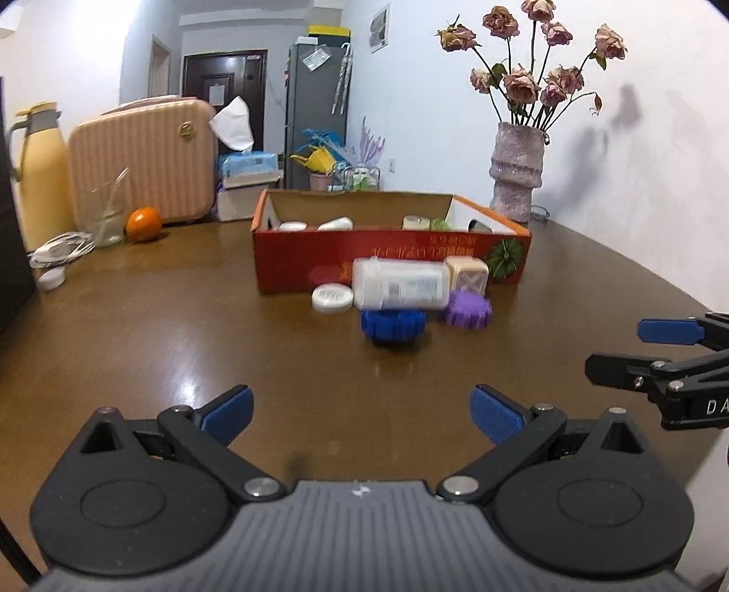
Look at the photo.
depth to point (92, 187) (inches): 18
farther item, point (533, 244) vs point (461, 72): point (461, 72)
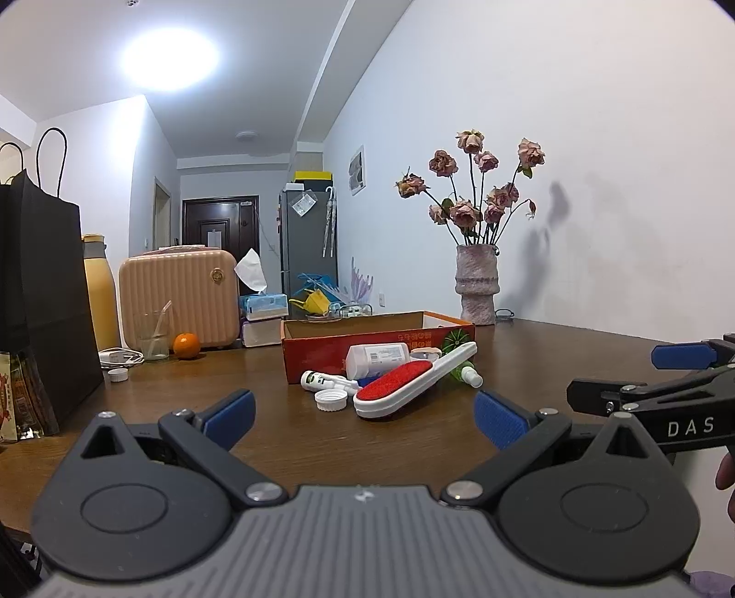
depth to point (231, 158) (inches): 171
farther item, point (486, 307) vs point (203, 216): point (203, 216)
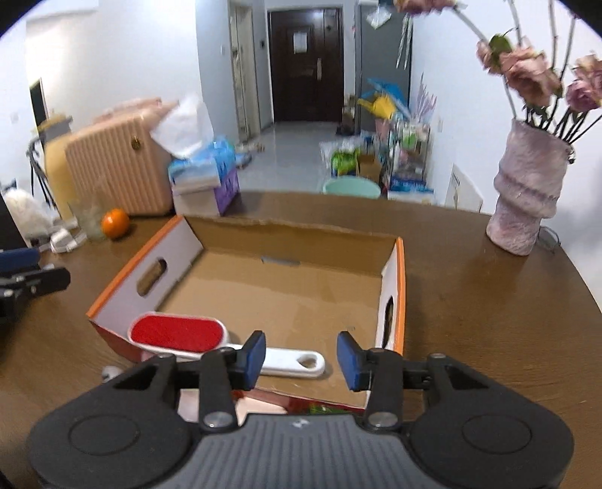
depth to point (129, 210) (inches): 21
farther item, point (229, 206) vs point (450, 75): point (450, 75)
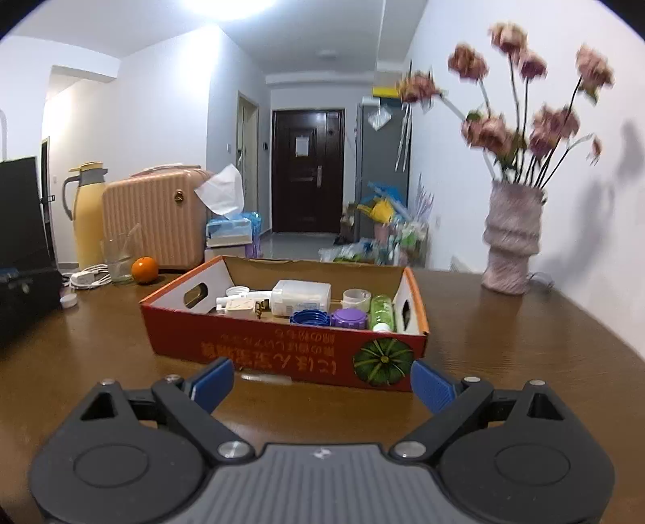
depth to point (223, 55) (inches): 93
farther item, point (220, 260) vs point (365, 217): point (365, 217)
